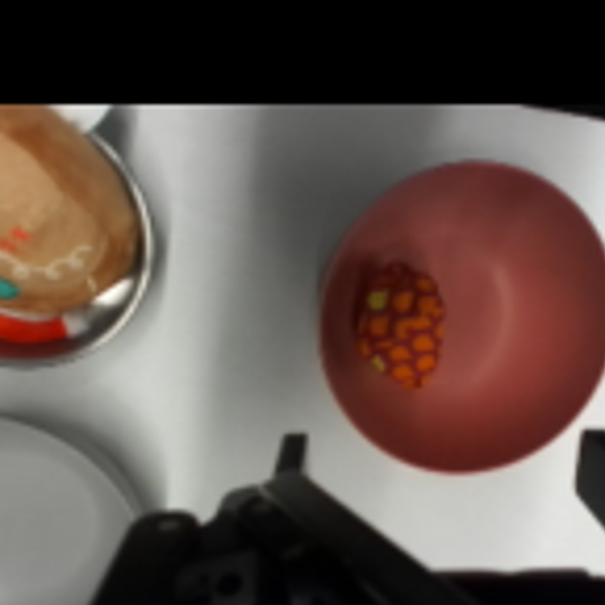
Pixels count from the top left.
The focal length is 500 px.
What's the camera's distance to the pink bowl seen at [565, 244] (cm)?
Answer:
29.3
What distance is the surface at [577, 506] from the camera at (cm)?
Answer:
34.8
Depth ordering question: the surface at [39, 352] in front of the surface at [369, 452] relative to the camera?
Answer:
yes
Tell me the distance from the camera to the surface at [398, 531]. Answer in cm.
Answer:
33.8
